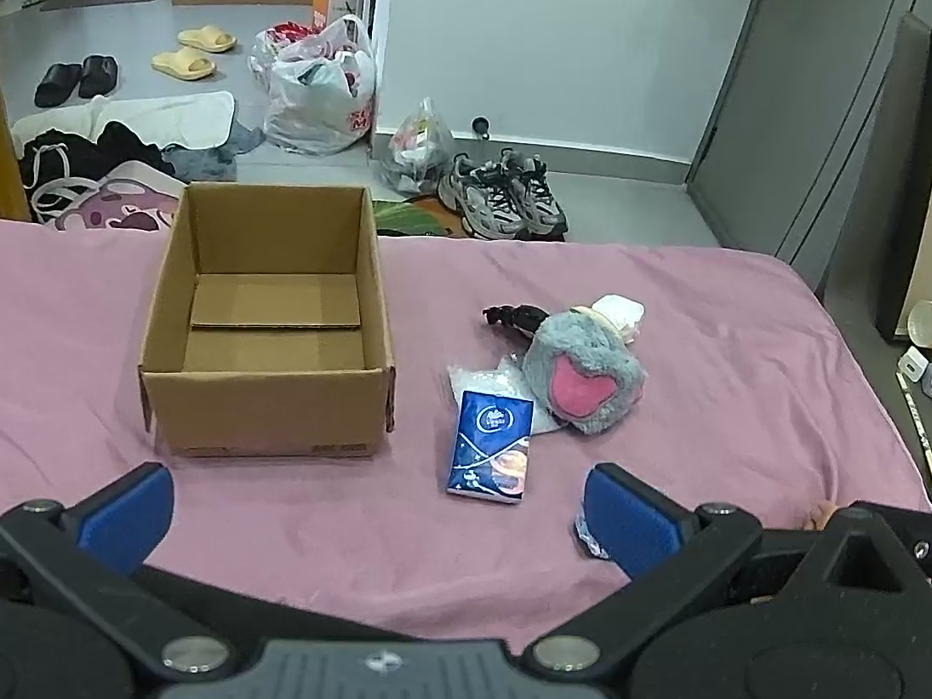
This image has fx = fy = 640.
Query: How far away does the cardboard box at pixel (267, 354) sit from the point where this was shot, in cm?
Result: 49.2
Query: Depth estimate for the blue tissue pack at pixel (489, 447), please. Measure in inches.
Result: 16.4
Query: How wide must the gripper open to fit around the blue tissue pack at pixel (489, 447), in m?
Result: 0.050
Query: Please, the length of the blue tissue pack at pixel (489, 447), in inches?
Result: 2.8
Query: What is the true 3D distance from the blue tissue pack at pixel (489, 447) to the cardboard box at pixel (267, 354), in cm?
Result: 18.7
